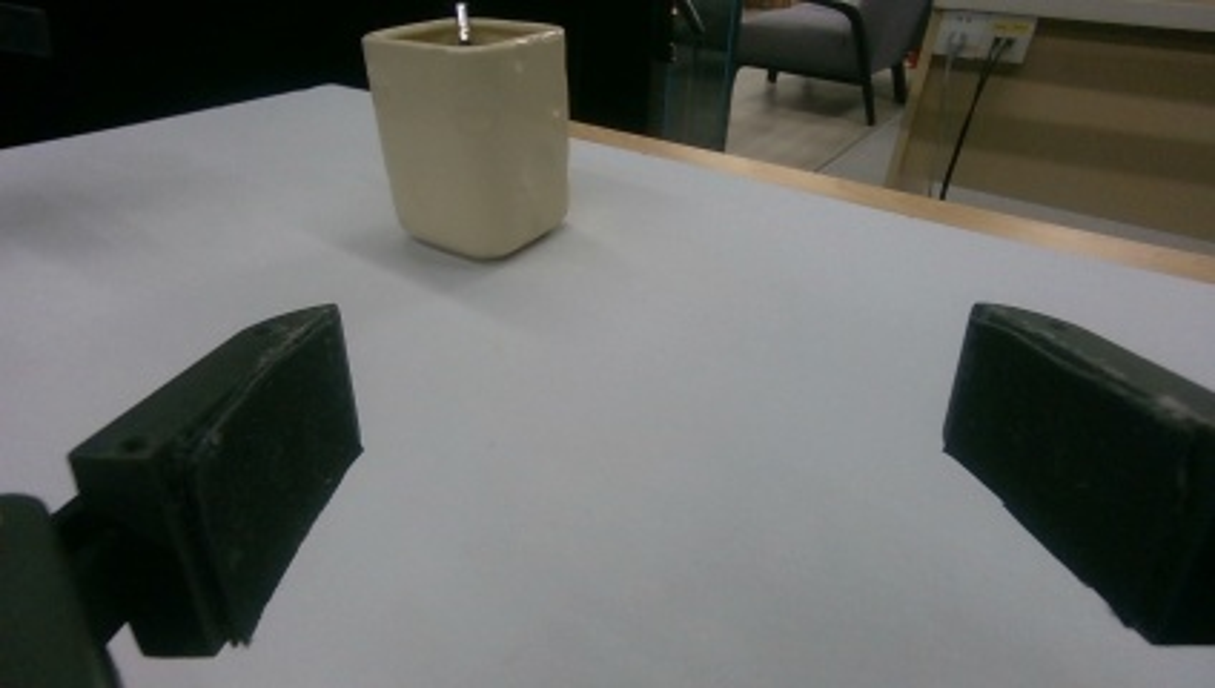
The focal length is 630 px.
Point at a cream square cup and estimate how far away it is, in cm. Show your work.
Position in the image: (471, 98)
Opposite edges: (463, 48), (477, 257)
Apparent span = sqrt((477 - 463)^2 + (257 - 48)^2) = 209 px
Real span ≈ 10.2 cm
Depth = focal length * real span / apparent span = 630 * 10.2 / 209 = 30.7 cm
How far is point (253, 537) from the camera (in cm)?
6.5
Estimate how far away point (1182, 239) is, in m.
1.242
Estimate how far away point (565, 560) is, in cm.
18.6
